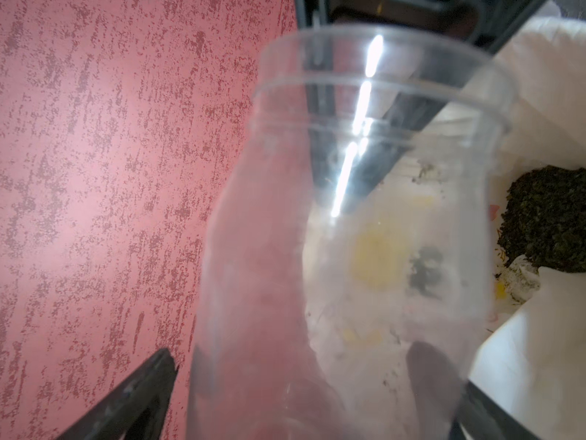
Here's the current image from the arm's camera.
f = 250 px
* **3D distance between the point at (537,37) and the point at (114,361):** 579 millimetres.
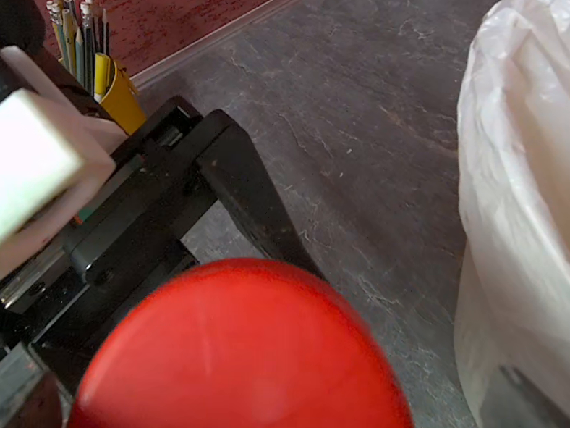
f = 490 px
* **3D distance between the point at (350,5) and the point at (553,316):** 545 millimetres.
